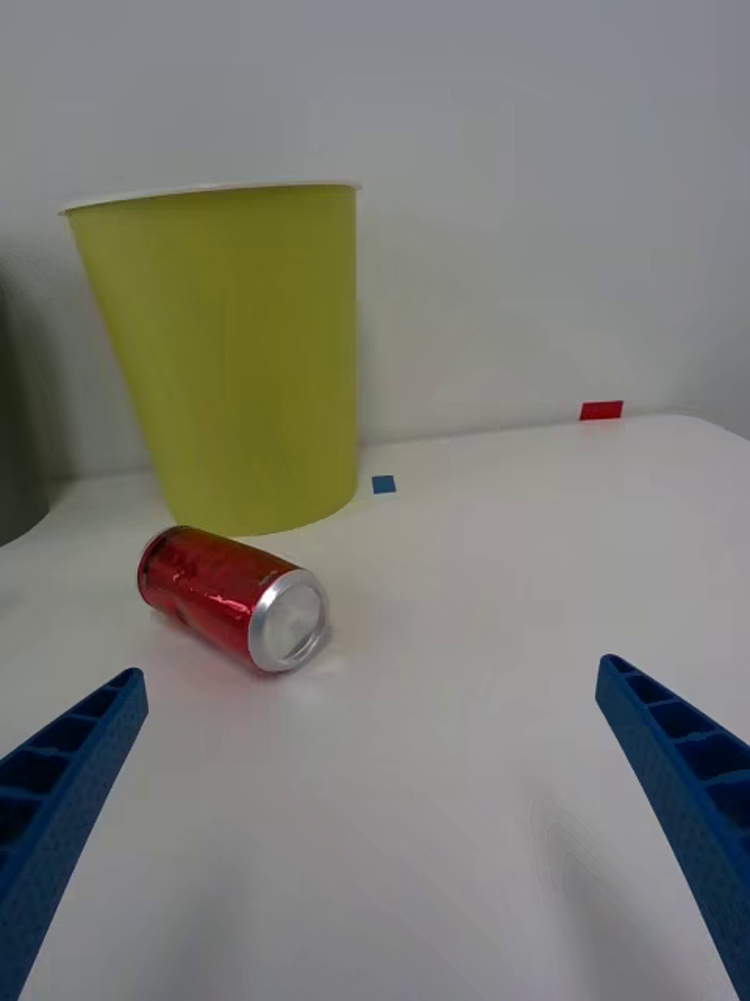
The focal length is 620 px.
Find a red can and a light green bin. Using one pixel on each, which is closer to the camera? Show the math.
Red can: at (236, 598), depth ≈ 29.4 cm
Light green bin: at (232, 360), depth ≈ 39.3 cm
Depths: 29.4 < 39.3
Answer: red can
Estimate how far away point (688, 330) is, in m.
0.610
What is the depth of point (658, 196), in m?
0.550
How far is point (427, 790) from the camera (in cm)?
23.6
